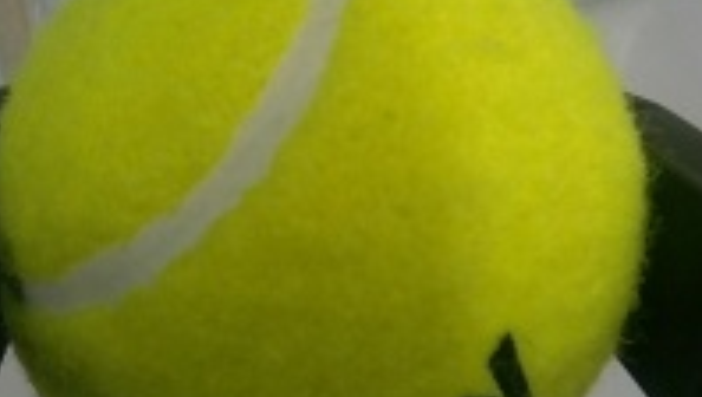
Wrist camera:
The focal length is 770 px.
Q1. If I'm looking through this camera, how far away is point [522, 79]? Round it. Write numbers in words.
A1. seven centimetres

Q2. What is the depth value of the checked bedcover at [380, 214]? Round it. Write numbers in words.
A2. no checked bedcover in view

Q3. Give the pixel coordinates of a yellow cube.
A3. not in the image

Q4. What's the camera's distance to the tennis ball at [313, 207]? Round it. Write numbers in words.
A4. six centimetres

